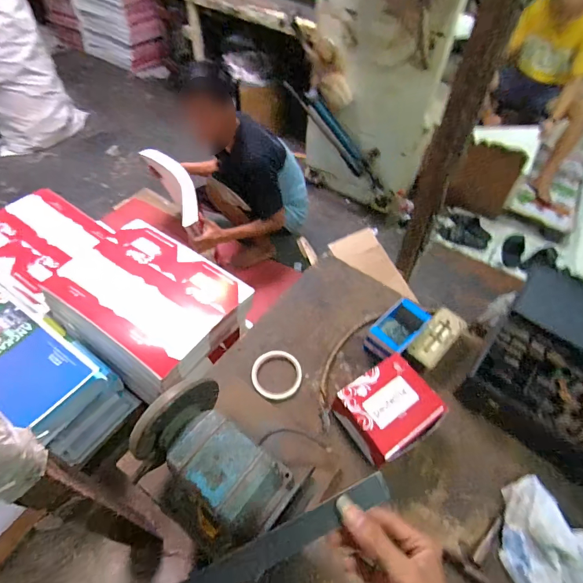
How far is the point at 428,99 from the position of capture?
1712mm

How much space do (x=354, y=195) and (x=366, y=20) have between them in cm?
86.0

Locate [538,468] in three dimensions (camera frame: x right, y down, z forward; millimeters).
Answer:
(414, 296, 622)

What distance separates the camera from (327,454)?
608 mm

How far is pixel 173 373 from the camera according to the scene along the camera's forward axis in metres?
1.043

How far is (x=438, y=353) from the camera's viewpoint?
28.46 inches

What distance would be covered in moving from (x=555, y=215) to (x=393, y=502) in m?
2.382

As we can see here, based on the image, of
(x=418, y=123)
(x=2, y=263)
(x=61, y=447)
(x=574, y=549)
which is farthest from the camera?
(x=418, y=123)

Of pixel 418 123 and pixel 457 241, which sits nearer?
pixel 418 123

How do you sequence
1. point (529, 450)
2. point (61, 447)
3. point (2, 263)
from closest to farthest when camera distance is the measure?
point (529, 450) < point (61, 447) < point (2, 263)

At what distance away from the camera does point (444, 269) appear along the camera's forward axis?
6.652 ft

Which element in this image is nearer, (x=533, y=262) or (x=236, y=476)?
(x=236, y=476)

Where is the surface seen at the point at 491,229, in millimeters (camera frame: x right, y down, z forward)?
(1243, -384, 2297)

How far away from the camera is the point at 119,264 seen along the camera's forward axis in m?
1.255

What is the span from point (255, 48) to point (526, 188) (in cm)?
185.3

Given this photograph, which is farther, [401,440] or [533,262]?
[533,262]

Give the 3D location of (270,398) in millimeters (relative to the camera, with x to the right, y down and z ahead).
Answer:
(-37, 192, 671)

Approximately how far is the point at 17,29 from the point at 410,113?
82.01 inches

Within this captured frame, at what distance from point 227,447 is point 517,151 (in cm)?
225.6

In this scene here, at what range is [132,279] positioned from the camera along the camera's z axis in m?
1.217

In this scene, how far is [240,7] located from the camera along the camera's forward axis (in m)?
2.072

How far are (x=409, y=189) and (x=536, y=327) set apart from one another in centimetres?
150.8

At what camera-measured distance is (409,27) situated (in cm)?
153.7
